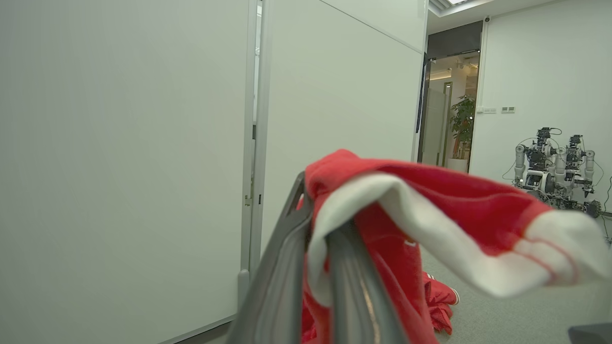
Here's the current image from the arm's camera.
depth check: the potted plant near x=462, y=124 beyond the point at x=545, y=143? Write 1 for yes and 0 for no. 1
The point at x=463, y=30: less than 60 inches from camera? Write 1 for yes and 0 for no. 0
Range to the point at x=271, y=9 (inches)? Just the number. 30.7
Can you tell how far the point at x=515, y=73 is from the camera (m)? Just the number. 3.123
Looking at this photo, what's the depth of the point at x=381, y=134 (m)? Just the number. 1.216
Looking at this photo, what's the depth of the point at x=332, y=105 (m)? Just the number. 1.000
